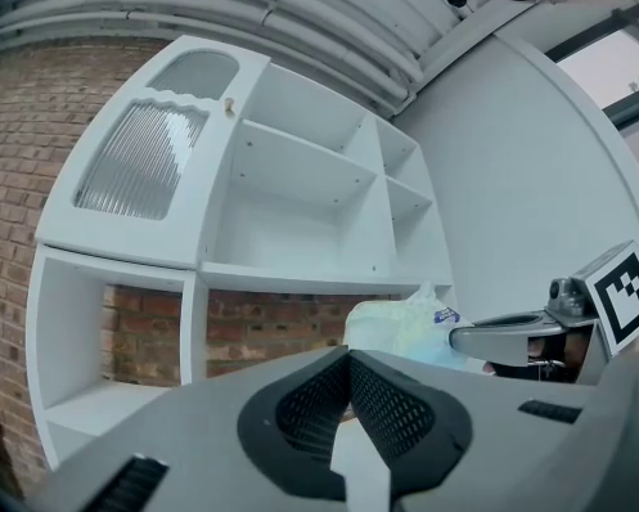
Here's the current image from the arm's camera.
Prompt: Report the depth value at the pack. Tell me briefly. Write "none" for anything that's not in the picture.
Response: In this image, the depth of the pack is roughly 172 mm.

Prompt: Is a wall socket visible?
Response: No

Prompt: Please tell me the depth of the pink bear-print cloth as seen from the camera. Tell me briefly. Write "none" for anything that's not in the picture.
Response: none

